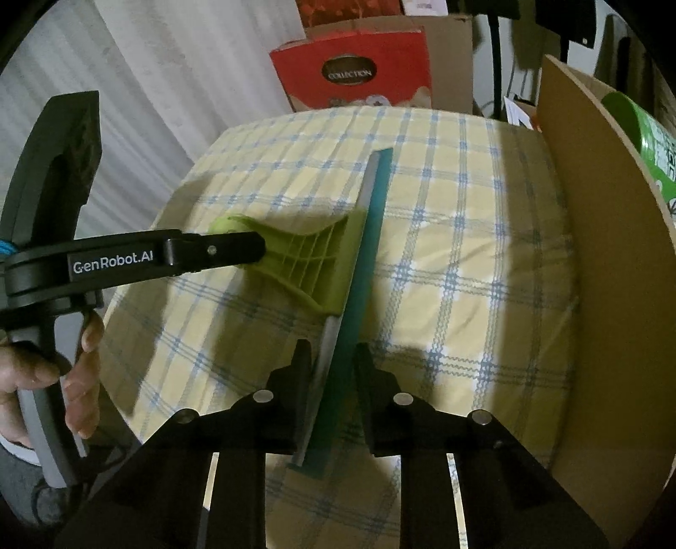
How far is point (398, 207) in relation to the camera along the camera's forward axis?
174mm

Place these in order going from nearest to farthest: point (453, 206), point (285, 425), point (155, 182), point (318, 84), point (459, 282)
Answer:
point (285, 425), point (459, 282), point (453, 206), point (155, 182), point (318, 84)

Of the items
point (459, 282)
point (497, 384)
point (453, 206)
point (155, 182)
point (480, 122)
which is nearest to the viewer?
point (497, 384)

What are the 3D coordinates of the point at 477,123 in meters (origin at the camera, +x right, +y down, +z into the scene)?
(0.150, -0.161, 0.200)

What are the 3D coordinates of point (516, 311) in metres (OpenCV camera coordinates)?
(0.105, 0.018, 0.120)

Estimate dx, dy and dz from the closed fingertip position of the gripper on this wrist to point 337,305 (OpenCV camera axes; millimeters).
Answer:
(2, -23, 10)

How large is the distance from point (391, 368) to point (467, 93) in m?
0.612

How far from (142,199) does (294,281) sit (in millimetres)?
418

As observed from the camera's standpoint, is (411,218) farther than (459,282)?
Yes

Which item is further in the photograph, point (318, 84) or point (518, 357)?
point (318, 84)

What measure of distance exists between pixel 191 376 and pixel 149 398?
0.171 feet

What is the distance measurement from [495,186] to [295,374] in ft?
0.620

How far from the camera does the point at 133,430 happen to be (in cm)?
14.0

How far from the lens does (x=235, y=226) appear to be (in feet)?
0.504

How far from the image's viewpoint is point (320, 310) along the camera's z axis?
0.466 ft

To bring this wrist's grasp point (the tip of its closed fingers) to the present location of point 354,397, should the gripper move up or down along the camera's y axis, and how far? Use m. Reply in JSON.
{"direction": "down", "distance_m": 0.024}

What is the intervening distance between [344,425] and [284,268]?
10.1cm

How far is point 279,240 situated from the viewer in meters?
0.170

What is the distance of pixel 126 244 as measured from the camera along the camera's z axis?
6.8 cm

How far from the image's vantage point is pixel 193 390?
0.481ft

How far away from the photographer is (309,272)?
0.159 metres

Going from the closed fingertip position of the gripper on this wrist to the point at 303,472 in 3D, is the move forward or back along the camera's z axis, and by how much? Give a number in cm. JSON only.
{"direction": "back", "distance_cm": 2.0}

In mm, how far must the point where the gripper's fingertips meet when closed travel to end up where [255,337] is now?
54

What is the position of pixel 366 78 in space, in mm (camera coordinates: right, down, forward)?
(71, -408, 406)

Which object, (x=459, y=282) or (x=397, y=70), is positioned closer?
(x=459, y=282)

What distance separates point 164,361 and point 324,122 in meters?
0.284

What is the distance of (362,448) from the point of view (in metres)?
0.110
